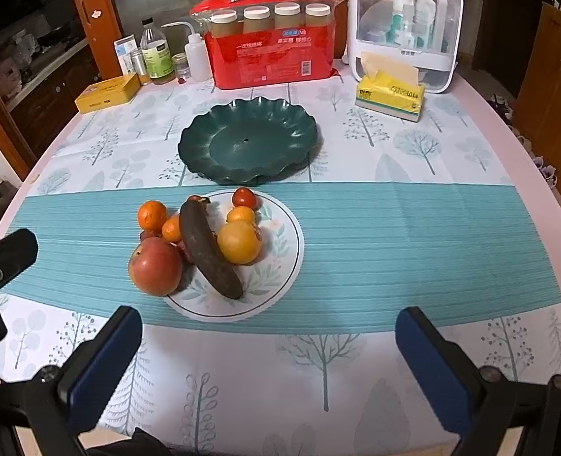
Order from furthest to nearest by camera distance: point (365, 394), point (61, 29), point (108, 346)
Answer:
point (61, 29), point (365, 394), point (108, 346)

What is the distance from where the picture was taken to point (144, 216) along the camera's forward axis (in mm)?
378

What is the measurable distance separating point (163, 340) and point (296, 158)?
0.315m

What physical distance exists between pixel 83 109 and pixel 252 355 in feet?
2.640

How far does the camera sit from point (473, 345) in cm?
28.0

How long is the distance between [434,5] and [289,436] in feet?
2.810

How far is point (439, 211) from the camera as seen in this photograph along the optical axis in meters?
0.400

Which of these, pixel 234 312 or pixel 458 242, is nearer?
pixel 234 312

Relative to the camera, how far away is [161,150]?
52.5 cm

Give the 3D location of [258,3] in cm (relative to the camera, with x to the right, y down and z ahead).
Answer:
(-4.1, -46.7, 49.9)

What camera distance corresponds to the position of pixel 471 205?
1.320 ft

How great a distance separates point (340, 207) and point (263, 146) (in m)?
0.177

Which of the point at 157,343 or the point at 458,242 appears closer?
the point at 157,343

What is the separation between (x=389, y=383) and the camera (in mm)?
270

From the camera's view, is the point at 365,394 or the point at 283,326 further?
the point at 283,326

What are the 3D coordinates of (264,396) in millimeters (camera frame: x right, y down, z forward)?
(-15, 172, 272)

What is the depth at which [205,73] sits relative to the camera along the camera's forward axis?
0.695m

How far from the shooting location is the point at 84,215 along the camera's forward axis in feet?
1.443

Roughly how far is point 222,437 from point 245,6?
0.719m

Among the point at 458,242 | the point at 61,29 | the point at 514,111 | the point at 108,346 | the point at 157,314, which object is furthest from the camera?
the point at 514,111

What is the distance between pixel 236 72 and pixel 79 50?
5.427 feet

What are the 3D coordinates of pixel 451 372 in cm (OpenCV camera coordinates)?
(5.0, 4.2, 7.1)

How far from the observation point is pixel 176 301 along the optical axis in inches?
13.50
